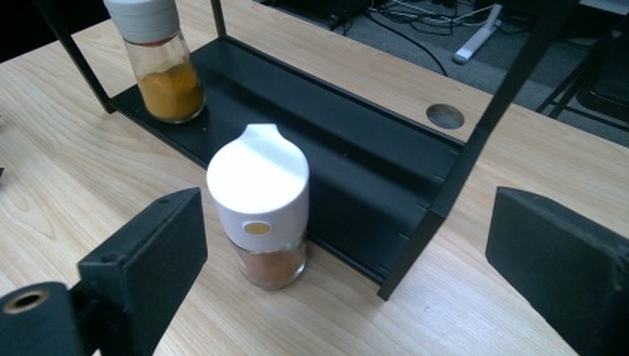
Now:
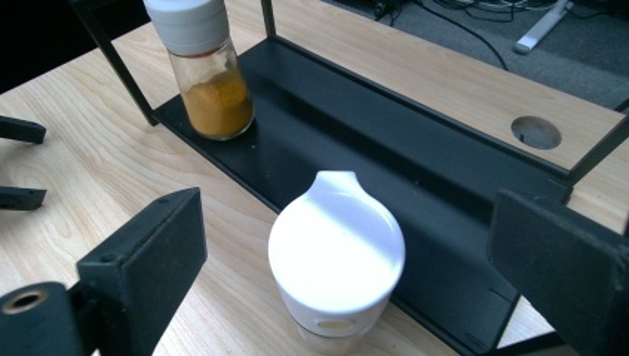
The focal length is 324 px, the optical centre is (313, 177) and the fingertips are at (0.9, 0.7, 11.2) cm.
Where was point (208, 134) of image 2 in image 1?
[163, 117]
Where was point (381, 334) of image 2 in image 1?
[314, 273]
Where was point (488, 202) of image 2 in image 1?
[403, 169]
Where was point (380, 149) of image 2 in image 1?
[315, 129]
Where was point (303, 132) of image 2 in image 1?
[249, 116]
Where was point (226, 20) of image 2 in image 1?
[176, 13]
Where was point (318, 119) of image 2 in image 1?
[263, 105]
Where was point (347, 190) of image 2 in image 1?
[270, 136]
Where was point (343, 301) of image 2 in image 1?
[263, 206]
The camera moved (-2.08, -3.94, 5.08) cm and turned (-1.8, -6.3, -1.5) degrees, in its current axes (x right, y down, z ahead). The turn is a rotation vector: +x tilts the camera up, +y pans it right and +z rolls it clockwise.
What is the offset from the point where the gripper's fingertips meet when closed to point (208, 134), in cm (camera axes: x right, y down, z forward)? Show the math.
Same point in image 1: (163, 117)
Lens distortion: small
Corrected for the turn = (163, 117) rotated by (1.8, 6.3, 1.5) degrees = (205, 106)
Parallax in y = 106 − 134 = -28 px
Pixels from centre = 106 − 177 = -71 px
Depth = (focal length × move down − pixels from centre × move ahead) ÷ parallax = (324 × (-3.94) − (-71) × 5.08) ÷ (-28) = (-1276.56 − (-360.68)) ÷ (-28) = -915.88 ÷ (-28) = 32.7 cm
Right of the camera = (x − centre x) × depth ÷ focal length = (208 − 313) × 32.7 ÷ 324 = -10.6 cm
Down from the camera = (y − centre y) × depth ÷ focal length = (134 − 177) × 32.7 ÷ 324 = -4.3 cm
Offset = (right, down, depth) − fingertips = (-10.6, -4.3, 32.7) − (0.9, 0.7, 11.2) = (-11.5, -5.0, 21.5) cm
Between the fingers? no
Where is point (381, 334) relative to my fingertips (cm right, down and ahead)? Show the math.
Same point in image 1: (314, 273)
Lens distortion: small
Corrected for the turn = (314, 273) rotated by (1.8, 6.3, 1.5) degrees = (347, 263)
Parallax in y = 263 − 334 = -71 px
Pixels from centre = 263 − 177 = 86 px
Depth = (focal length × move down − pixels from centre × move ahead) ÷ parallax = (324 × (-3.94) − 86 × 5.08) ÷ (-71) = (-1276.56 − 436.88) ÷ (-71) = -1713.44 ÷ (-71) = 24.1 cm
Right of the camera = (x − centre x) × depth ÷ focal length = (381 − 313) × 24.1 ÷ 324 = 5.1 cm
Down from the camera = (y − centre y) × depth ÷ focal length = (334 − 177) × 24.1 ÷ 324 = 11.7 cm
Offset = (right, down, depth) − fingertips = (5.1, 11.7, 24.1) − (0.9, 0.7, 11.2) = (4.2, 11.0, 12.9) cm
Between the fingers? no
